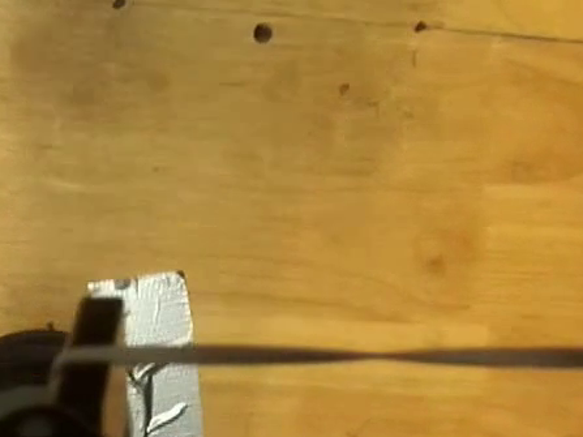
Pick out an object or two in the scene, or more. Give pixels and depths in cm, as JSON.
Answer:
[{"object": "grey elastic", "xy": [275, 356], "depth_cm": 49.2}]

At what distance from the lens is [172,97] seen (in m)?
0.457

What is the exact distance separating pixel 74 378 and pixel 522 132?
0.404 m

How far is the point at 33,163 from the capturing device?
450 mm

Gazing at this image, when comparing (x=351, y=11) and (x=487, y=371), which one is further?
(x=487, y=371)

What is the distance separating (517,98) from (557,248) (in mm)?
85

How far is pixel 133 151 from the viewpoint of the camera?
0.459 metres

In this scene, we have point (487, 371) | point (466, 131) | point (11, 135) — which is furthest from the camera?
point (487, 371)

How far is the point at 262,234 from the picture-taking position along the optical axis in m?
0.483

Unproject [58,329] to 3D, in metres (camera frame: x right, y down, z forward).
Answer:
(-0.117, 0.056, 0.471)

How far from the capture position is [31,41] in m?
0.436

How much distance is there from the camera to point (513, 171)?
0.504 m

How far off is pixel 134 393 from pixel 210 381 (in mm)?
40

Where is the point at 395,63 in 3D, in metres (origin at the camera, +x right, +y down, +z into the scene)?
(0.050, -0.077, 0.476)

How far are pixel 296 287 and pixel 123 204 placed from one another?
0.099 meters

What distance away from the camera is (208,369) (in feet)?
1.617

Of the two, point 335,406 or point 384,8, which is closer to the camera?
point 384,8

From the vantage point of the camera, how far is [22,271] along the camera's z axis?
0.462 metres
